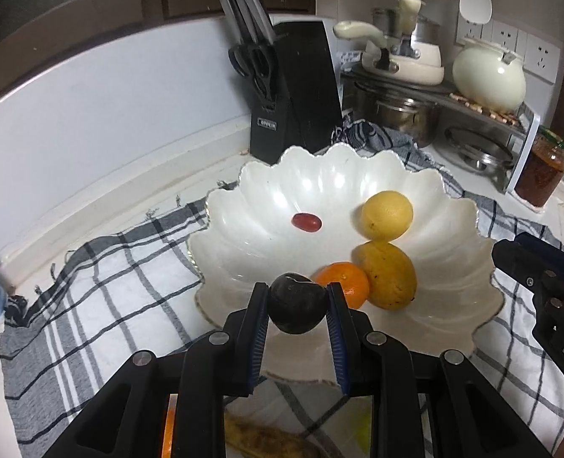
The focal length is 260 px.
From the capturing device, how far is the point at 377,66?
0.399 metres

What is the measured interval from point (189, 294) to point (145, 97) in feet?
0.921

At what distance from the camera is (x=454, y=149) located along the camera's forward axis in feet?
1.567

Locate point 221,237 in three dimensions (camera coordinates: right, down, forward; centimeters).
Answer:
(-5.8, 0.8, 24.3)

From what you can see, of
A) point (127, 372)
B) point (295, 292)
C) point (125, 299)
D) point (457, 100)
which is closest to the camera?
point (127, 372)

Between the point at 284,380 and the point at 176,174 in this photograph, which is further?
the point at 176,174

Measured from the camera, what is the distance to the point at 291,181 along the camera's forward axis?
30.9 centimetres

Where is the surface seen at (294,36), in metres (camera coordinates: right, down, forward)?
(0.012, -0.259, 0.279)

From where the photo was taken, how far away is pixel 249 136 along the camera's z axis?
455 mm

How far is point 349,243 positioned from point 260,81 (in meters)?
0.259

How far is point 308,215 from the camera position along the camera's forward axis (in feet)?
0.952

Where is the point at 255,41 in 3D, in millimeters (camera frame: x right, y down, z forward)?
(-40, -251, 281)

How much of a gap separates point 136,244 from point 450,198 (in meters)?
0.385

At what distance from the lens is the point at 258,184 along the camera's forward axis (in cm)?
29.2

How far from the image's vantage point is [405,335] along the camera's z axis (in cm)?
19.2

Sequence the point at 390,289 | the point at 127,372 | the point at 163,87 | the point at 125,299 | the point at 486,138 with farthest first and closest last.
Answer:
the point at 486,138
the point at 163,87
the point at 125,299
the point at 390,289
the point at 127,372

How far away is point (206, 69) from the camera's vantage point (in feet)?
1.123

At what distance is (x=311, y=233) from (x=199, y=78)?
0.295 metres

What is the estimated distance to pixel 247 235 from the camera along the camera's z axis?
0.897 feet

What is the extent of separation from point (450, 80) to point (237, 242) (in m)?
0.541

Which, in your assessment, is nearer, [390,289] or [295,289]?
[295,289]

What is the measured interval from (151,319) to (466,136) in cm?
64.4

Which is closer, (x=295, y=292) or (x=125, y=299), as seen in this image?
(x=295, y=292)
